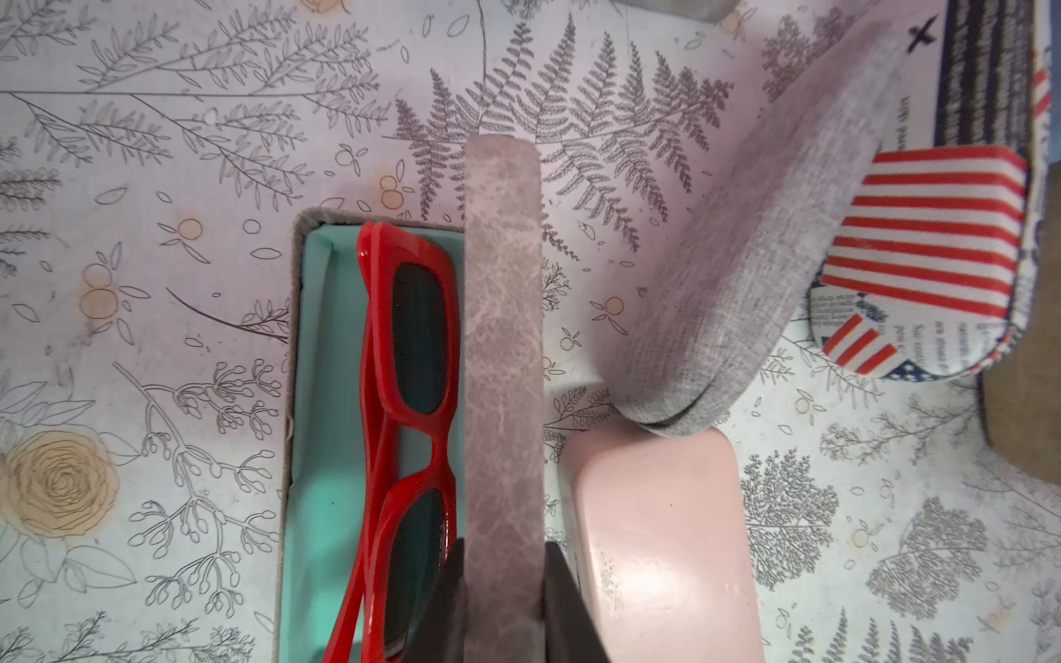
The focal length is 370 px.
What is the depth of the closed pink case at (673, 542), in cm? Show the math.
Actual size ≈ 6.9 cm
Edges: (575, 554), (747, 533)
Size in the image = sqrt((747 - 575)^2 + (554 - 533)^2) = 173 px
Depth = focal length * actual size / size in the image = 370 * 6.9 / 173 = 14.8 cm
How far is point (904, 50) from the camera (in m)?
0.12
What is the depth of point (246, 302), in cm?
15.0
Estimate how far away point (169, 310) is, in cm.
14.6
